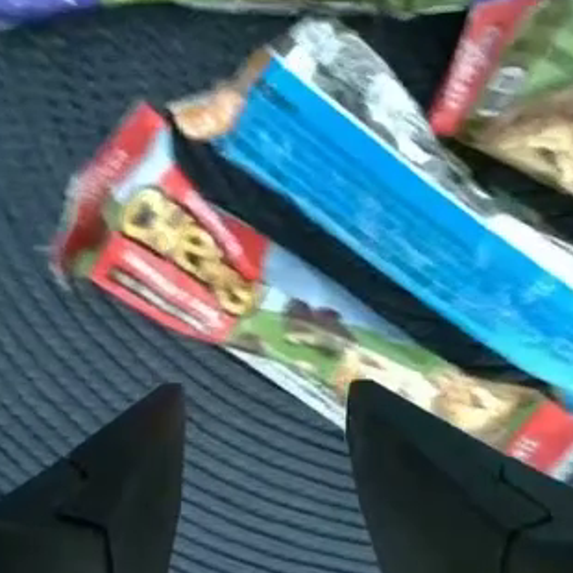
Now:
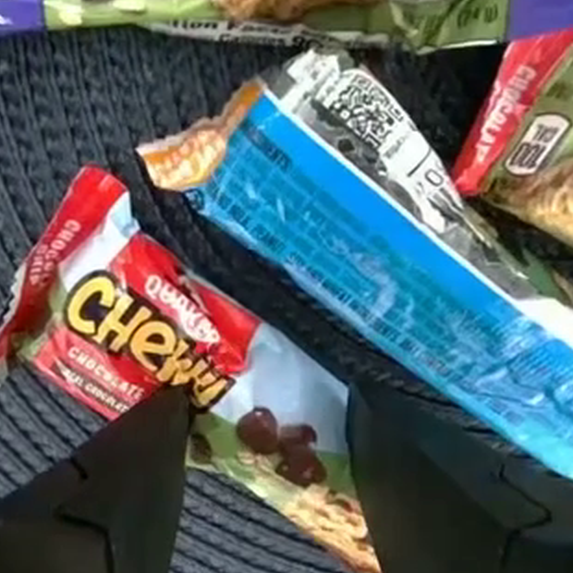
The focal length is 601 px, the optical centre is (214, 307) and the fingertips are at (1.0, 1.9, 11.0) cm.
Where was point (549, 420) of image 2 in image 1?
[516, 324]
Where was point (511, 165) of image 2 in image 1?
[479, 109]
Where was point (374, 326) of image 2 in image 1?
[367, 245]
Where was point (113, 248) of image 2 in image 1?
[156, 172]
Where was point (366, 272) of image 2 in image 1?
[359, 199]
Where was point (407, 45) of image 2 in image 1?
[392, 12]
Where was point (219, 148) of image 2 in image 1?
[236, 103]
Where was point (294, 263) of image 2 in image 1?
[300, 194]
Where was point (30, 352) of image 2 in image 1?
[88, 267]
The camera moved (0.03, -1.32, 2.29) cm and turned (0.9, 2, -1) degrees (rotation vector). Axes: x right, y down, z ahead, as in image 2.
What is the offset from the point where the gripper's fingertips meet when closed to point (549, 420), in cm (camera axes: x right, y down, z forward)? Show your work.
Same point in image 1: (516, 324)
Lens distortion: small
Corrected for the turn = (516, 324) rotated by (-0.9, -2, 1) degrees = (490, 338)
Disparity in y = 338 - 420 = -82 px
Pixels from centre = 338 - 307 = 31 px
Depth = (focal length * move down - pixels from centre * move ahead) / disparity = (601 * (-1.32) - 31 * 2.29) / (-82) = (-793.32 - 70.99) / (-82) = -864.31 / (-82) = 10.5 cm
Right of the camera = (x - centre x) * depth / focal length = (549 - 214) * 10.5 / 601 = 5.9 cm
Down from the camera = (y - centre y) * depth / focal length = (420 - 307) * 10.5 / 601 = 2.0 cm
Offset = (right, down, depth) - fingertips = (5.9, 2.0, 10.5) - (1.0, 1.9, 11.0) = (4.9, 0.1, -0.5) cm
Between the fingers? maybe
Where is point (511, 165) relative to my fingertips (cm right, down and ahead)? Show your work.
Same point in image 1: (479, 109)
Lens distortion: small
Corrected for the turn = (479, 109) rotated by (-0.9, -2, 1) degrees = (456, 127)
Disparity in x = 456 - 511 = -55 px
Pixels from centre = 456 - 214 = 242 px
Depth = (focal length * move right - pixels from centre * move ahead) / disparity = (601 * 0.03 - 242 * 2.29) / (-55) = (18.03 - 554.18) / (-55) = -536.15 / (-55) = 9.7 cm
Right of the camera = (x - centre x) * depth / focal length = (511 - 214) * 9.7 / 601 = 4.8 cm
Down from the camera = (y - centre y) * depth / focal length = (165 - 307) * 9.7 / 601 = -2.3 cm
Offset = (right, down, depth) - fingertips = (4.8, -2.3, 9.7) - (1.0, 1.9, 11.0) = (3.8, -4.2, -1.3) cm
Between the fingers? no
